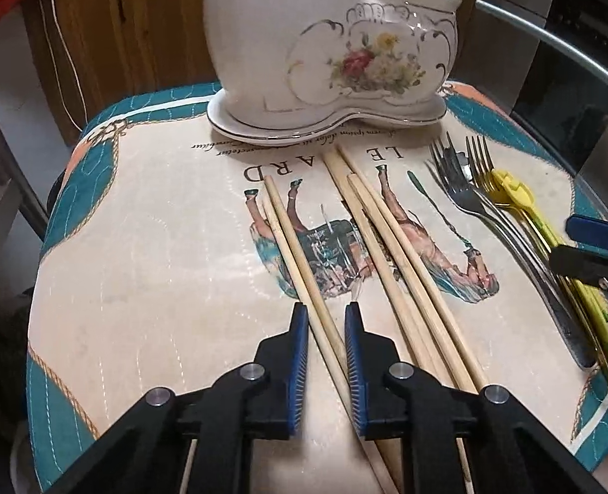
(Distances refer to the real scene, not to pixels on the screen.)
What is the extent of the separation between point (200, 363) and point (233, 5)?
16.6cm

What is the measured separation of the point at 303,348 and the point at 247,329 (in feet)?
0.12

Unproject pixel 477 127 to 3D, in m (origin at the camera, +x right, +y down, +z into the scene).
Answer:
(0.160, -0.111, 0.237)

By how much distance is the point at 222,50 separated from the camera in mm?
141

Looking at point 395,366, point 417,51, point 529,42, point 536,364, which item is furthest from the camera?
point 529,42

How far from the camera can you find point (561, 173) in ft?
0.68

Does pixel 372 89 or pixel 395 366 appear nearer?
pixel 395 366

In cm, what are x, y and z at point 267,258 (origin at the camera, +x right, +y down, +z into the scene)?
(-1.7, 0.6, 14.8)

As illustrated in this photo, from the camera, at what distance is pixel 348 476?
3.53 inches

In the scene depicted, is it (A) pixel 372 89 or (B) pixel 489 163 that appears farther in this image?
(B) pixel 489 163

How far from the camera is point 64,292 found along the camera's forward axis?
12.7 centimetres

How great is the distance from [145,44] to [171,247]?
97.9cm

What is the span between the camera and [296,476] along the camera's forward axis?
90 millimetres

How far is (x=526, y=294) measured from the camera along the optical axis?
0.14 meters

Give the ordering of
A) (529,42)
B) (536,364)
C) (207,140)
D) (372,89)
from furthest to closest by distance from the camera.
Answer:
(529,42) → (207,140) → (372,89) → (536,364)

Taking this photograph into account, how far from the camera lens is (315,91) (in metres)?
0.16

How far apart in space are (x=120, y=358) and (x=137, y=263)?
5.0 centimetres

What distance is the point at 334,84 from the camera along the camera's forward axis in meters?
0.17

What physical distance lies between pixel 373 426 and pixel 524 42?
0.65 m

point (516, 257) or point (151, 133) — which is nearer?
point (516, 257)

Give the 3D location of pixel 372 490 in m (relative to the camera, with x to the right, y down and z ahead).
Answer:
(0.023, 0.091, 0.086)

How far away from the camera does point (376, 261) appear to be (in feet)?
0.48

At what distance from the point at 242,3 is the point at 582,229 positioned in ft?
0.78
